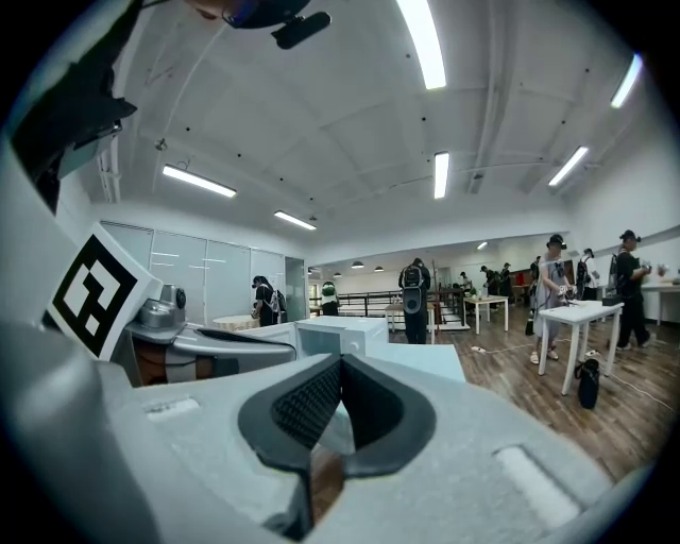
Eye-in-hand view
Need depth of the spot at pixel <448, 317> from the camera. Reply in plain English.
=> The spot at pixel <448, 317> sits about 13.7 feet away.
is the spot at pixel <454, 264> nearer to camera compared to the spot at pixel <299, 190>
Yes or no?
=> no
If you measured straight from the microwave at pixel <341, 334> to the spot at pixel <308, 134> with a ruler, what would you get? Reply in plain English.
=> Roughly 10.1 feet.
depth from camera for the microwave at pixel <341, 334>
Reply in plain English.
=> I'd estimate 2.3 feet.
